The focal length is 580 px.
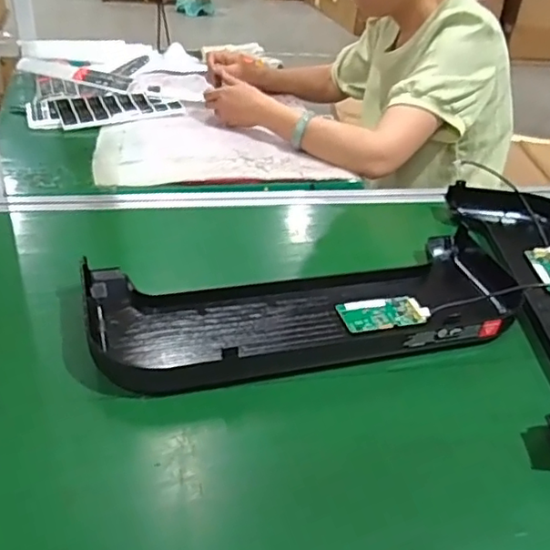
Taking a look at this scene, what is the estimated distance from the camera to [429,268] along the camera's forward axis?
77.0cm

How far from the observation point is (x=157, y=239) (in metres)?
0.826

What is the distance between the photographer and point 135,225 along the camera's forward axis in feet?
2.684

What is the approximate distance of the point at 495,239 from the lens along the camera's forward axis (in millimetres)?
837

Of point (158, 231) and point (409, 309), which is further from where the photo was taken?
point (158, 231)

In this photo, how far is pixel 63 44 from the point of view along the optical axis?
135.7 cm

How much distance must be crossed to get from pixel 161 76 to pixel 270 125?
371 millimetres

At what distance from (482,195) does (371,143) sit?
203 millimetres

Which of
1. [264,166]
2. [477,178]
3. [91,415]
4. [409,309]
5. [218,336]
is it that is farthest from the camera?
[477,178]

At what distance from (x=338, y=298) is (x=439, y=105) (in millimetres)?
454

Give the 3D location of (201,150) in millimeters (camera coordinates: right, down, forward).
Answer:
(-126, -214, 1003)

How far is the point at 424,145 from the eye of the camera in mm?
1025

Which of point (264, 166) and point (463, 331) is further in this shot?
point (264, 166)

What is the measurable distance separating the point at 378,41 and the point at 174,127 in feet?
1.556

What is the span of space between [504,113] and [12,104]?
93.9cm

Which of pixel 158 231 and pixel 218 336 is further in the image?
pixel 158 231

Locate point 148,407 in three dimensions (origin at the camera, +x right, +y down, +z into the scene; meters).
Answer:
(-0.119, 0.125, 0.551)

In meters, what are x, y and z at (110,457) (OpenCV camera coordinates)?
(-0.149, 0.166, 0.529)

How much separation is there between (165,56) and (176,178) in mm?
722

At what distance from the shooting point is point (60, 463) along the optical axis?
0.518 metres

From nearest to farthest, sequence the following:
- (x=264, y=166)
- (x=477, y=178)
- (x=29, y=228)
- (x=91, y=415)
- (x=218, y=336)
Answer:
(x=91, y=415) → (x=218, y=336) → (x=29, y=228) → (x=264, y=166) → (x=477, y=178)

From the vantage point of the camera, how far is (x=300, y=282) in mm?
696

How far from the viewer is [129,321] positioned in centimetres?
62.8
